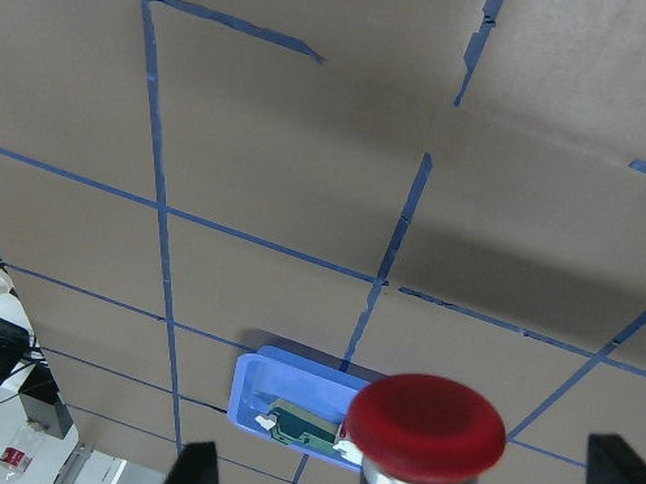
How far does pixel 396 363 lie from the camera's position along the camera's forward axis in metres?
0.737

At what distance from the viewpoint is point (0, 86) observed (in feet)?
1.871

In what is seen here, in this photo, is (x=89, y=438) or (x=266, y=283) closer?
(x=266, y=283)

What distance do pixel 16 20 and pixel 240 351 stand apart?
0.484m

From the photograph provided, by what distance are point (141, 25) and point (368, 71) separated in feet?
0.589

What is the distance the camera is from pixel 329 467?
41.94 inches

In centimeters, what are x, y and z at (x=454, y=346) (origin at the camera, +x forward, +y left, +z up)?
(67.1, -14.7, -11.6)

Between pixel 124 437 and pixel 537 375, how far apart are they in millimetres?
910

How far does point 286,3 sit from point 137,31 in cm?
13.1

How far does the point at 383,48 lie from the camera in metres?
0.422

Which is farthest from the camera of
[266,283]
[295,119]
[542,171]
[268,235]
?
[266,283]

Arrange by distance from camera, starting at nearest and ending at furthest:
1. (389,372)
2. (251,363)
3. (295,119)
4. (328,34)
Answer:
(328,34)
(295,119)
(389,372)
(251,363)

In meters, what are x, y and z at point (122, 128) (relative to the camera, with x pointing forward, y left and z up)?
(0.565, 0.184, 0.104)

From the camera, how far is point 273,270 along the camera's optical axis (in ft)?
2.181

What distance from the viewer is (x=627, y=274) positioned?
51.4 centimetres

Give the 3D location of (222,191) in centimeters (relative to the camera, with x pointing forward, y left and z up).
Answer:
(58.9, 9.7, 4.9)

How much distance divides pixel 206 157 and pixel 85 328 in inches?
18.79

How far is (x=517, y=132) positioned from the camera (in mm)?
440

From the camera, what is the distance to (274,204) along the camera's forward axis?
581 millimetres

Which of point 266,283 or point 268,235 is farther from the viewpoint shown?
point 266,283

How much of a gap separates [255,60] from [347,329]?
354 mm

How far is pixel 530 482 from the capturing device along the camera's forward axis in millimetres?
878

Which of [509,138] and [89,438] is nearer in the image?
[509,138]
